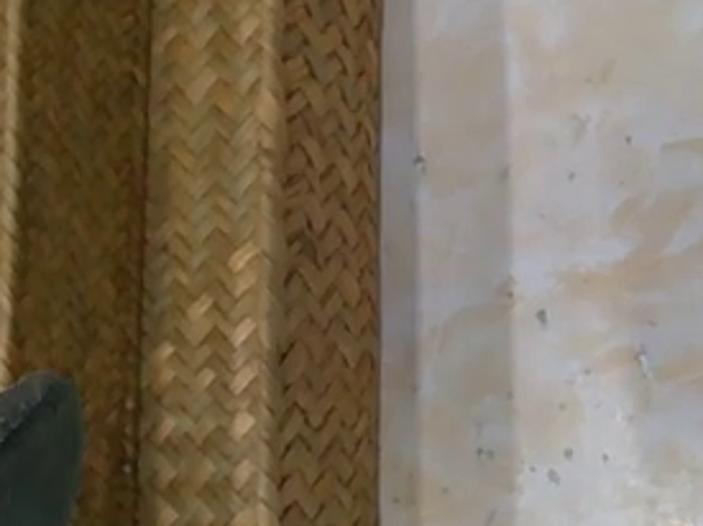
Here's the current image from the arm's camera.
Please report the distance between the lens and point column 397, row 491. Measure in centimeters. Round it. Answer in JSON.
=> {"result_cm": 32}
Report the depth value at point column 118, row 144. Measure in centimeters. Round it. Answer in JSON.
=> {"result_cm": 35}
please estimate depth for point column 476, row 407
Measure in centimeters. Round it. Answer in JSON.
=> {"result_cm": 31}
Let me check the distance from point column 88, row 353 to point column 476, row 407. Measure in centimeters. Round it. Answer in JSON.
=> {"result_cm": 12}
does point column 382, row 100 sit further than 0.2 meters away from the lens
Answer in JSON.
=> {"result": true}
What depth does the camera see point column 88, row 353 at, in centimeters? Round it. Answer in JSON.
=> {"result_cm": 34}
